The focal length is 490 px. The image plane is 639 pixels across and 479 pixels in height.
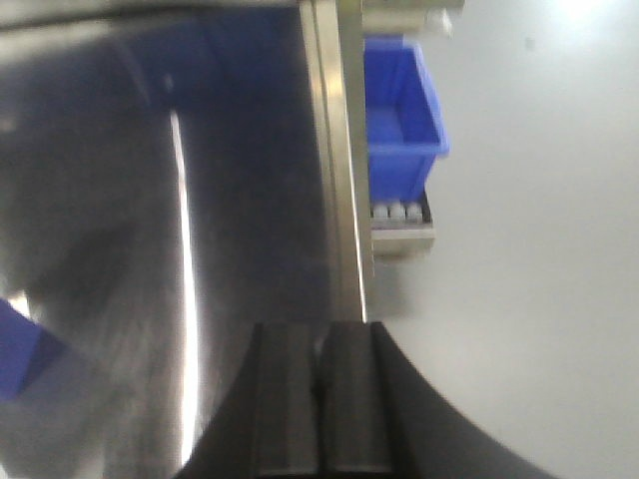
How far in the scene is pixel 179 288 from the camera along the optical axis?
31.5 centimetres

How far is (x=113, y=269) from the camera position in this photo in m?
0.329

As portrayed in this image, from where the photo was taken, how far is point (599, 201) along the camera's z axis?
1.354 m

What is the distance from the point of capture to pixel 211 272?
1.051 ft

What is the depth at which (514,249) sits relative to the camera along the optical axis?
4.133 feet

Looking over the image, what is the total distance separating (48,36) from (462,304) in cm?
97.8

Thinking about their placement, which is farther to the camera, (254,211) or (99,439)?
(254,211)

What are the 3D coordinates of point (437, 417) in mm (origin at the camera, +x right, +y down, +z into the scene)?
(19, 31, 80)

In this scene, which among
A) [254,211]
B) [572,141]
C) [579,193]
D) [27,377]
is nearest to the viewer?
[27,377]

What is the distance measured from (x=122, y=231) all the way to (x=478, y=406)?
0.918 m

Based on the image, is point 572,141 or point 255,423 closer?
point 255,423

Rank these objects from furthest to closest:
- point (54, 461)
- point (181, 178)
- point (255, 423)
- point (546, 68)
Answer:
point (546, 68), point (181, 178), point (54, 461), point (255, 423)

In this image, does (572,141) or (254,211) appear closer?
(254,211)

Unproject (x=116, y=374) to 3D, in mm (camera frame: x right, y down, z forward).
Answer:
(-115, 86, 283)

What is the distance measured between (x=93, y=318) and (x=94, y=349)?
22mm

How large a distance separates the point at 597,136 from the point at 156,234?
59.47 inches

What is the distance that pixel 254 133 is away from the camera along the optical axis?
396 millimetres

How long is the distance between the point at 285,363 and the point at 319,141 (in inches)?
11.76

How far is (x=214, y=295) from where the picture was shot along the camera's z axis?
30.9 centimetres

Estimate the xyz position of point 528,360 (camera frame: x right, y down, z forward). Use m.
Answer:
(0.457, 0.301, 1.090)

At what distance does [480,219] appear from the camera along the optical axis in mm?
1320

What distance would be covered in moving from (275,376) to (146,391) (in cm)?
21.0

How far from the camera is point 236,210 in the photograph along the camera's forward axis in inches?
13.82
